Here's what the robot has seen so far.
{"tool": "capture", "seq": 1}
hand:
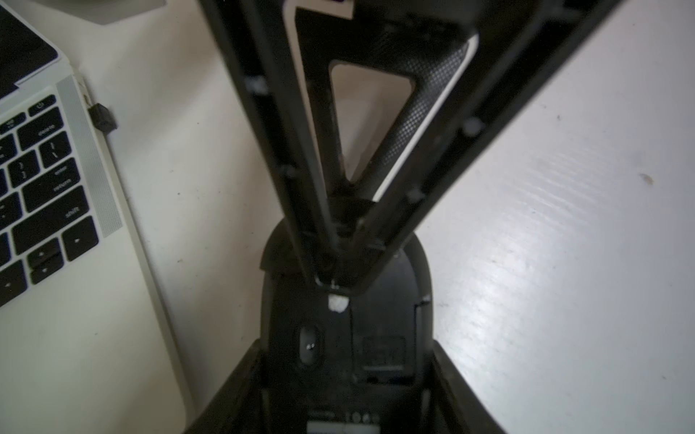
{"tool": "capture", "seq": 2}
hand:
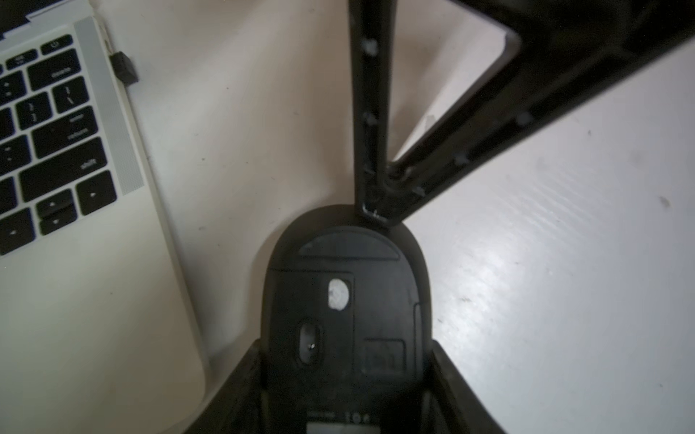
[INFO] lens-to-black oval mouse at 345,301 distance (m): 0.089
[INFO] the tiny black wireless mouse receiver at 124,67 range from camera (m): 0.134
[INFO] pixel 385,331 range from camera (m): 0.086
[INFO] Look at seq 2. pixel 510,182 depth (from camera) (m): 0.117
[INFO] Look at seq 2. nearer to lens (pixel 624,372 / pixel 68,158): pixel 624,372
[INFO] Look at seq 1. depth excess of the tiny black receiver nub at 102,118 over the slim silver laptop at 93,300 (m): 0.024
